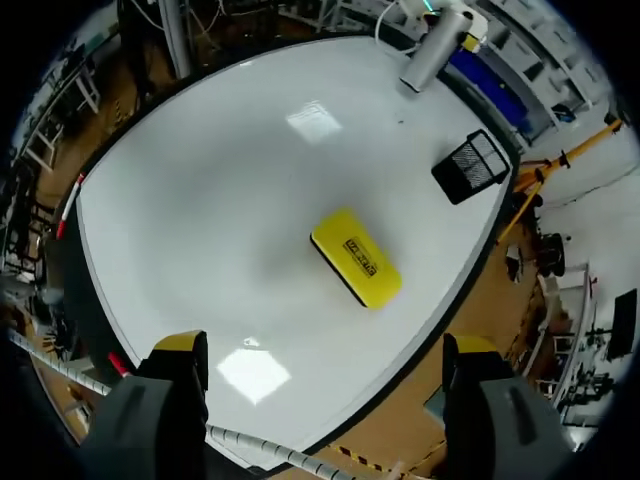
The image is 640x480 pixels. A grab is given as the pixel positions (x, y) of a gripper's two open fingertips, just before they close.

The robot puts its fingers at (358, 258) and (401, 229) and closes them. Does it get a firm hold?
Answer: No

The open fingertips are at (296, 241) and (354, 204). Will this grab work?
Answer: No

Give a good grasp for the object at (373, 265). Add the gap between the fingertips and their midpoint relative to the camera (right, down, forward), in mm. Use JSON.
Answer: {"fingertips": [[323, 286], [382, 240]], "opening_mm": 90, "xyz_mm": [33, 20, 236]}

